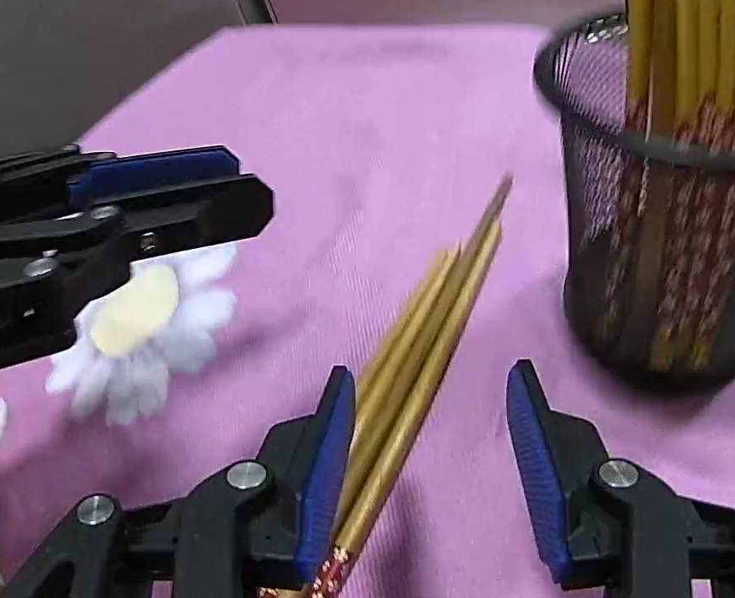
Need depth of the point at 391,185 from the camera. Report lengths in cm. 25.4 cm
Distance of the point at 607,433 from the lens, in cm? 14.5 cm
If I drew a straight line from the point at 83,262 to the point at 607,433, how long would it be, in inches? 6.0 in
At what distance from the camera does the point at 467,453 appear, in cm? 15.8 cm
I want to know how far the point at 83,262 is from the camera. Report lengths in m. 0.103 m
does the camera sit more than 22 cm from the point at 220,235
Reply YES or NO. NO
